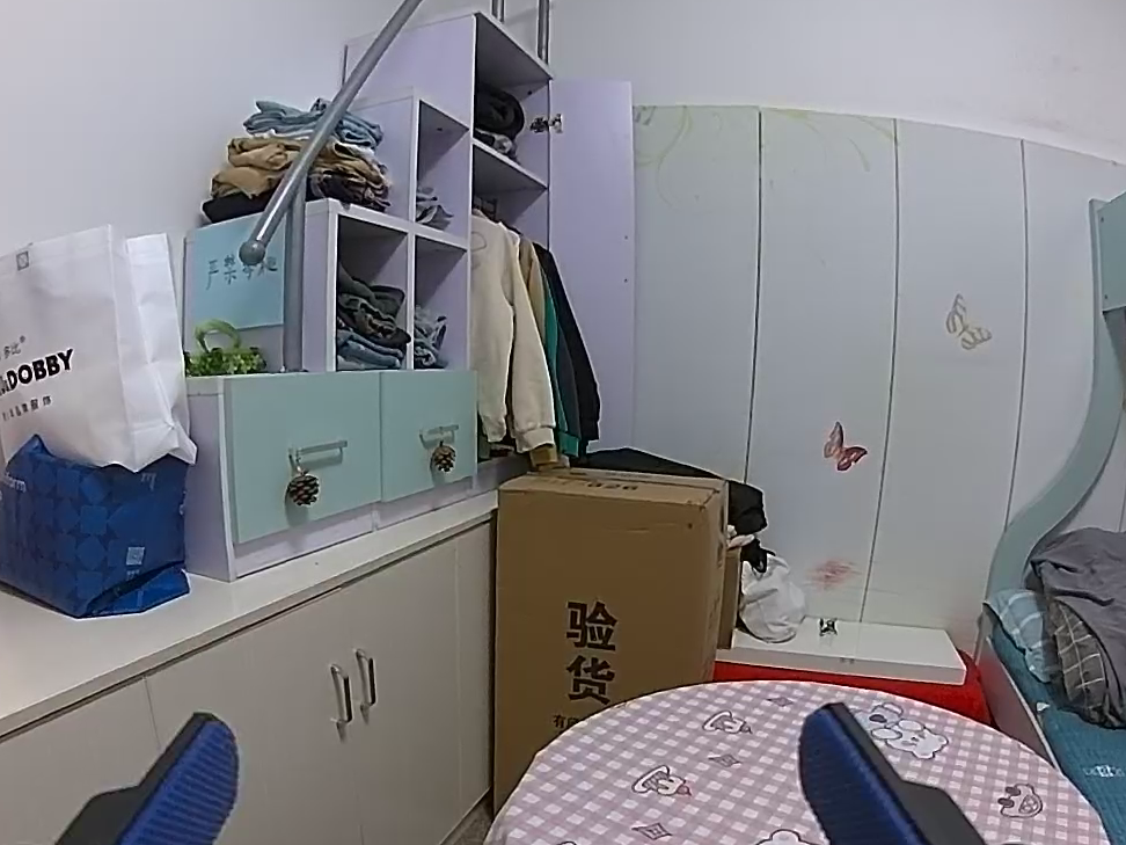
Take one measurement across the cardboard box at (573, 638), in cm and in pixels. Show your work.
Actual size ≈ 47.0 cm
Edge pixels: (496, 638), (717, 640)
Size in the image = √((717 − 496)² + (640 − 638)²) = 221 px
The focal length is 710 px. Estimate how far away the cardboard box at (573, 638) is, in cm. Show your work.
Distance from the camera = focal length × actual size ÷ size in the image = 710 × 47.0 ÷ 221 = 151.0 cm
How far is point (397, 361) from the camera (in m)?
1.335
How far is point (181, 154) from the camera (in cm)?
115.8
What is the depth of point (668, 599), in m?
1.380
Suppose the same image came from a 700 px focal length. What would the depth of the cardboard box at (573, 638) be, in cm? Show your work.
Distance from the camera = focal length × actual size ÷ size in the image = 700 × 47.0 ÷ 221 = 148.9 cm
